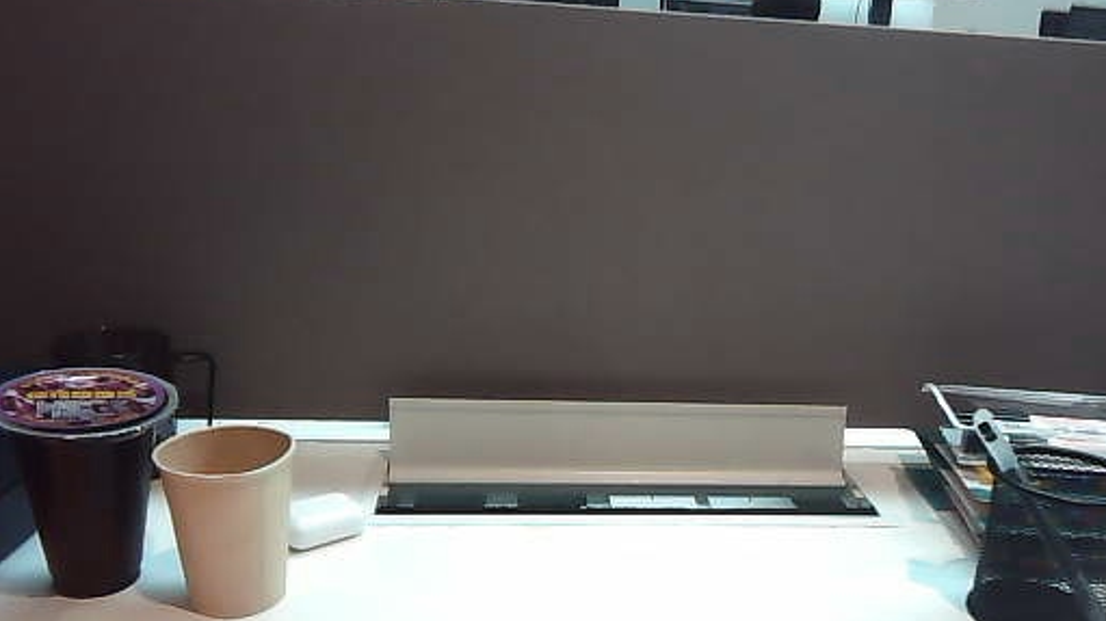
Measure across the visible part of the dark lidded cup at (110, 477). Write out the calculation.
True size ≈ 11.5 cm
Endpoints: (65, 369), (142, 554)
Size in pixels = √((142 − 65)² + (554 − 369)²) = 200 px
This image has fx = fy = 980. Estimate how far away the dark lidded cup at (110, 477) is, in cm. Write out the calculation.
Distance from the camera = focal length × true size ÷ size in pixels = 980 × 11.5 ÷ 200 = 56.4 cm
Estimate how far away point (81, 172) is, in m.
0.698
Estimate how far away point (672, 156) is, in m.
0.742
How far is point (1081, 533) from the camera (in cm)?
56.4
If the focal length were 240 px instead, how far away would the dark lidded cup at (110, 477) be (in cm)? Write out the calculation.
Distance from the camera = focal length × true size ÷ size in pixels = 240 × 11.5 ÷ 200 = 13.8 cm
